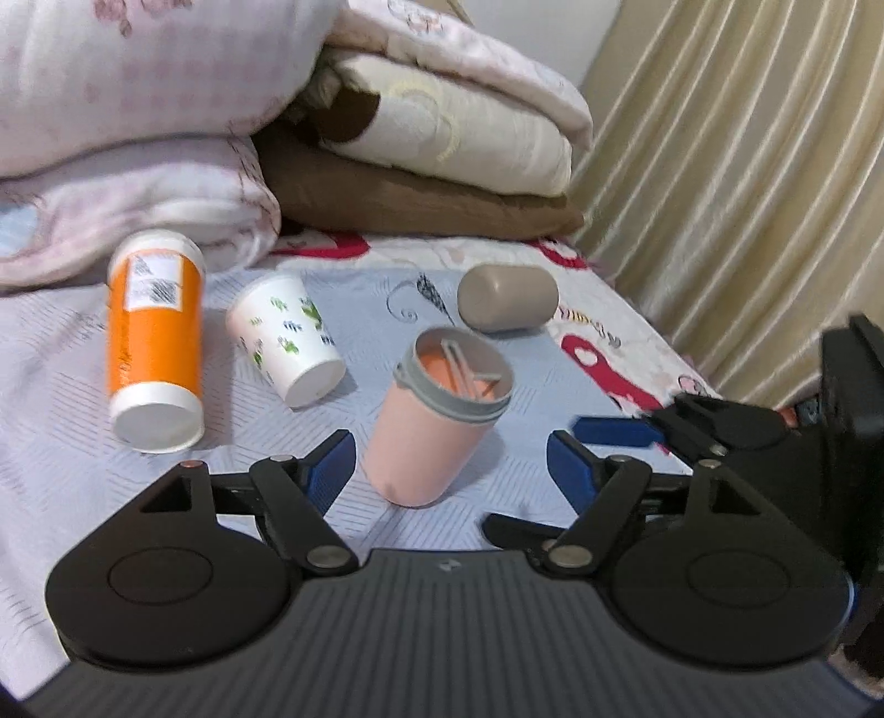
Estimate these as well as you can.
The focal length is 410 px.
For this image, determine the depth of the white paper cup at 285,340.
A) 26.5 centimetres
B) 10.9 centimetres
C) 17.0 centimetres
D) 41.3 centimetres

A

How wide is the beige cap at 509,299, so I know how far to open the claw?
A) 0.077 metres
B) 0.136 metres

A

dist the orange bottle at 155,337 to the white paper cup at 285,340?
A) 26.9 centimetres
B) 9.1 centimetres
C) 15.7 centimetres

B

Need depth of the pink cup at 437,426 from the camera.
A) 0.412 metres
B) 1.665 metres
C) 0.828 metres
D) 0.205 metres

D

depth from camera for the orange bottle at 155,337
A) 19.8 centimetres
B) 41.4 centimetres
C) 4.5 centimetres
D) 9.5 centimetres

A

